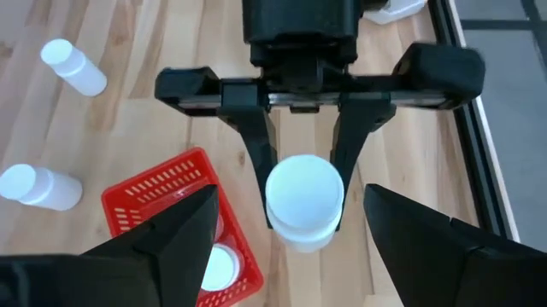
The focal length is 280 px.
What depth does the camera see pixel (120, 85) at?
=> Around 38.7 cm.
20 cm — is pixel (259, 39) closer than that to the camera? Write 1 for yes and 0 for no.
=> 1
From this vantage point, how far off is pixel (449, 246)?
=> Close to 6.4 cm.
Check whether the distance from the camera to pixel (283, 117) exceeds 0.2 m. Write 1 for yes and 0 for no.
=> 1
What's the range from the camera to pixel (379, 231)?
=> It's roughly 9.6 cm from the lens.
